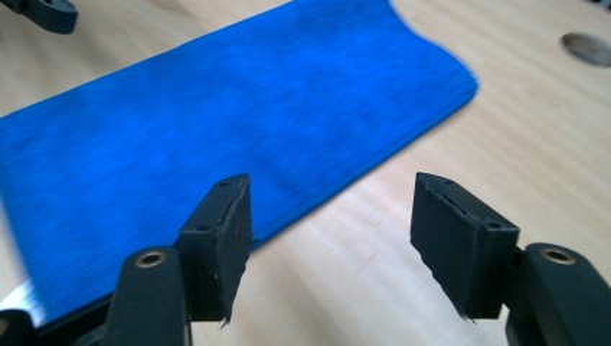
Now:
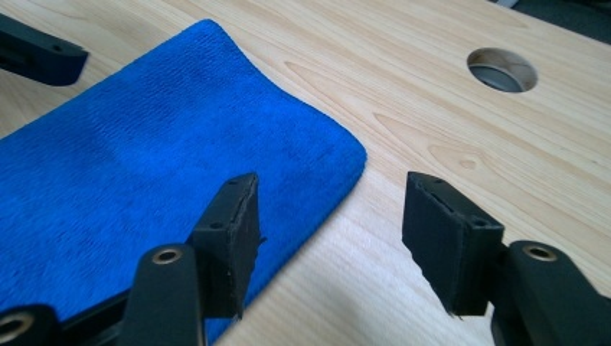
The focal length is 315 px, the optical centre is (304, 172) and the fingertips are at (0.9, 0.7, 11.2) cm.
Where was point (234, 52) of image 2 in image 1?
[378, 0]
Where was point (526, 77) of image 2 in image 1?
[608, 60]
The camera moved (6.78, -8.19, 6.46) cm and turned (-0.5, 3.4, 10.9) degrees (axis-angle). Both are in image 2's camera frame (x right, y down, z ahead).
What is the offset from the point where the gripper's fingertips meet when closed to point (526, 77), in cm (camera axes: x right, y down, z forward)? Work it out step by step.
Match in image 1: (608, 60)
Lens distortion: small
Corrected for the turn = (608, 60) rotated by (0.5, -3.4, -10.9) degrees = (550, 11)
Shift in y = 11 - 77 = -66 px
Pixels from centre = 11 - 172 = -161 px
Depth = (focal length * move down - pixels from centre * move ahead) / shift = (315 * (-8.19) - (-161) * 6.46) / (-66) = (-2579.85 - (-1040.06)) / (-66) = -1539.79 / (-66) = 23.3 cm
Right of the camera: about 16.6 cm
Down from the camera: about -7.2 cm
From the fingertips = (right, down, depth) - fingertips = (16.6, -7.2, 23.3) - (0.9, 0.7, 11.2) = (15.7, -7.9, 12.1) cm
Would the fingertips close on that exact spot? no
